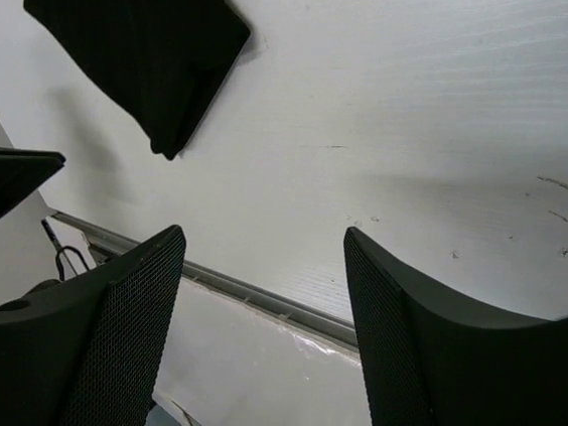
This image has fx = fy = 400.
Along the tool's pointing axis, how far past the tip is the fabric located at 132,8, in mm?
209 millimetres
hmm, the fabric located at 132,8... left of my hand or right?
left
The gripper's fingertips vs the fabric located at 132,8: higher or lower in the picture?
lower
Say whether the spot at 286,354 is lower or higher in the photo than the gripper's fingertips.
lower
